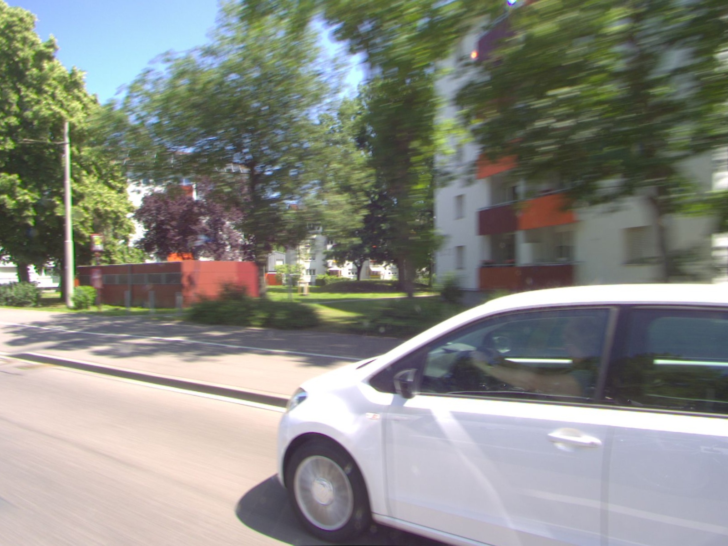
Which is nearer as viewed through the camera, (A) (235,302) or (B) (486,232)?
(A) (235,302)

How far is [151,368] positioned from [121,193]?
3420 cm

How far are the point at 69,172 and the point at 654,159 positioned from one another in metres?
27.8

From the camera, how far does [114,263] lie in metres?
24.8

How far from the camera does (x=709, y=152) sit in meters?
7.81

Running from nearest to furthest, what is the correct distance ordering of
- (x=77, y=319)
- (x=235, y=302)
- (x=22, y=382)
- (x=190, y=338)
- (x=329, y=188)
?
1. (x=22, y=382)
2. (x=190, y=338)
3. (x=235, y=302)
4. (x=77, y=319)
5. (x=329, y=188)

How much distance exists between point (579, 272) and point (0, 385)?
667 inches

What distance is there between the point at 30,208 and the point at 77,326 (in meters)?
15.8

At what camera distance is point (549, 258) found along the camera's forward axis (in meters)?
19.1

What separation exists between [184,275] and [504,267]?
15.6m

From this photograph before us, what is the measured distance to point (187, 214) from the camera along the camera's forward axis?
122 feet

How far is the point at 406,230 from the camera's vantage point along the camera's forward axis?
35.5 ft

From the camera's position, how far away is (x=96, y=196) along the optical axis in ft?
90.9

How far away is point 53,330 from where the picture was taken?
12.8 metres

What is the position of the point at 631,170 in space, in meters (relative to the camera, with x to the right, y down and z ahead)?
(4.60, -1.68, 7.86)

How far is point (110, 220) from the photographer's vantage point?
28.9m

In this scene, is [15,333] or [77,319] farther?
[77,319]

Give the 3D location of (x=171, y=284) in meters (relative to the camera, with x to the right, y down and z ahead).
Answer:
(-9.45, 0.52, 21.64)

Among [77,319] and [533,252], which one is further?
[533,252]

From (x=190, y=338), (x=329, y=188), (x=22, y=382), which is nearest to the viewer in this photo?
(x=22, y=382)

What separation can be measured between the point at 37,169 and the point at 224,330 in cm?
2228

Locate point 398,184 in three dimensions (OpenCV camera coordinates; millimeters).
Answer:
(888, -2200, 11601)

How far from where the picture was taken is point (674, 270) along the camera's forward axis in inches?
320
